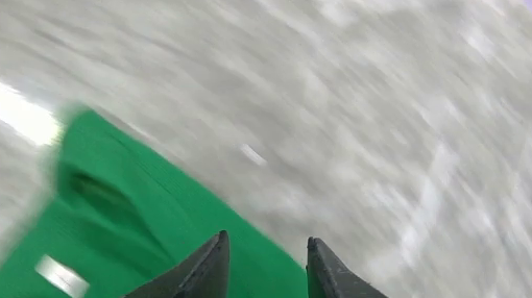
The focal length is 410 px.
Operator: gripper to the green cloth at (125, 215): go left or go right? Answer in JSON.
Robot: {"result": "left"}
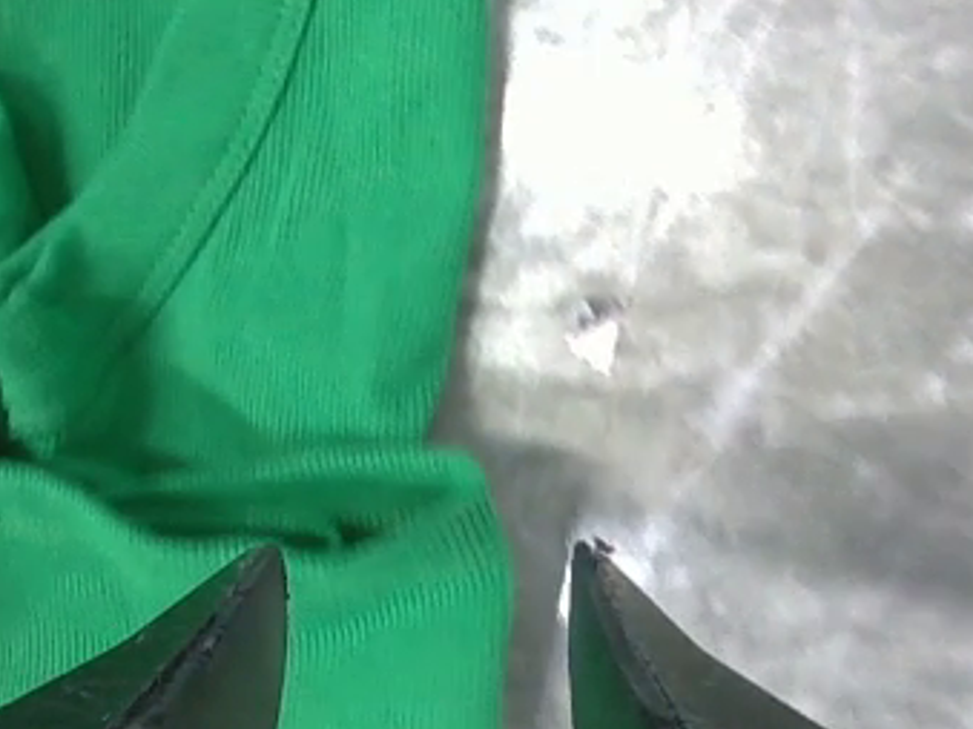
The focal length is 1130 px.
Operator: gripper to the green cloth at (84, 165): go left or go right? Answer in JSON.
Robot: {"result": "left"}
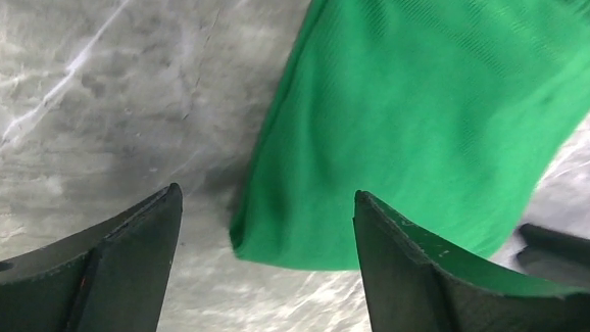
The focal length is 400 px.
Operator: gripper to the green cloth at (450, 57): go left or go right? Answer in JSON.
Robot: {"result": "right"}
